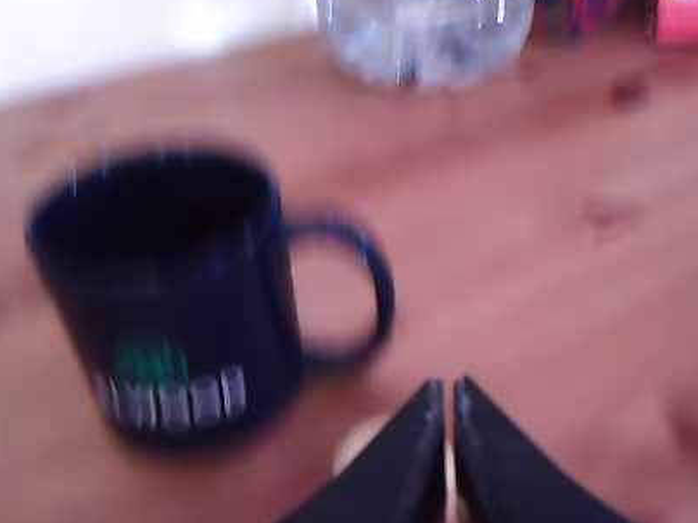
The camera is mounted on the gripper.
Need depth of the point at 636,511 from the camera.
267 mm

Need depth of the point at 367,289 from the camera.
367 mm

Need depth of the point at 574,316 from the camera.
343 mm

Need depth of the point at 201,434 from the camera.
284 mm

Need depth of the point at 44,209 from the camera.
269 mm

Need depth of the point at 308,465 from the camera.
294 mm

